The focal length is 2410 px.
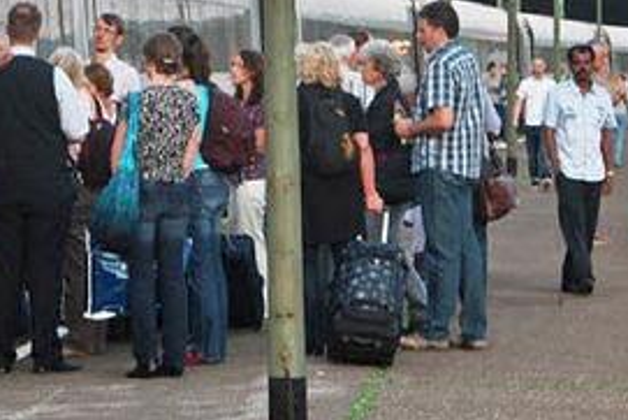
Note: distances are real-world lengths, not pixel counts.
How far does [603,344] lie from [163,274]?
303cm

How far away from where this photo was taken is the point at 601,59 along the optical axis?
18.6 m

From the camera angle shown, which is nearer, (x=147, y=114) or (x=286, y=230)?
(x=286, y=230)

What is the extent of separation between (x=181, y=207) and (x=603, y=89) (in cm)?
610

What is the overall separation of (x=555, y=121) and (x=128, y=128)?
5556 millimetres

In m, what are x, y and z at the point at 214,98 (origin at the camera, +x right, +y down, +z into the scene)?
(-0.49, -0.55, 11.89)

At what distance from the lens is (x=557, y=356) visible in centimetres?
1278

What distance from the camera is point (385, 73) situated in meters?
13.0

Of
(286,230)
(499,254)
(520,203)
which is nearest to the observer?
(286,230)

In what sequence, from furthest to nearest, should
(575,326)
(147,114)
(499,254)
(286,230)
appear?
(499,254) → (575,326) → (147,114) → (286,230)

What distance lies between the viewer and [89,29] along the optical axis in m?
17.8

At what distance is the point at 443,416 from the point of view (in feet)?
33.2

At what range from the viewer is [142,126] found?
11.5 metres

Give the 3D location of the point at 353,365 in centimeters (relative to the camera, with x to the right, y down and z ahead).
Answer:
(19, 76, 1185)

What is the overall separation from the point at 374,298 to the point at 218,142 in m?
1.07

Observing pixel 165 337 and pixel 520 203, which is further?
pixel 520 203

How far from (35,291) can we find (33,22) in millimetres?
1289

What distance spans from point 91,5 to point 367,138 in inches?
244

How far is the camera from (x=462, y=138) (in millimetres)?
12400

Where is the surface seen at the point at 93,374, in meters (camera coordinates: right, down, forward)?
(-1.07, 0.80, 11.71)

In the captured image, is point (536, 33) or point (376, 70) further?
point (536, 33)

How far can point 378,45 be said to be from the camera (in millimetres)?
13171

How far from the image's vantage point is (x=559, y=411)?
10.4 metres
